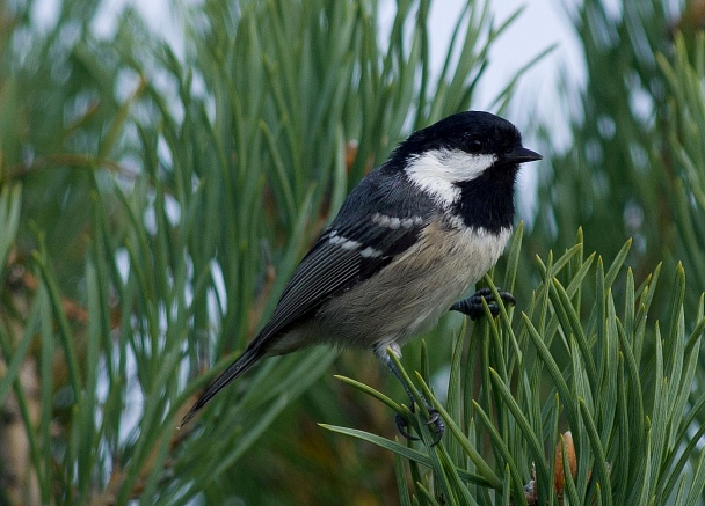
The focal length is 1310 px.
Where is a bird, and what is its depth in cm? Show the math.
Position in the image: (400, 250)
Opposite edges: (181, 424), (518, 132)
Size in the image = √((518 - 181)² + (424 - 132)²) = 446 px
Actual size ≈ 9.6 cm
Depth = focal length × actual size / size in the image = 1310 × 9.6 / 446 = 28.2 cm
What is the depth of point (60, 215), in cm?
27.4
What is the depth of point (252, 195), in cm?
22.9
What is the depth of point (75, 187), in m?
0.28
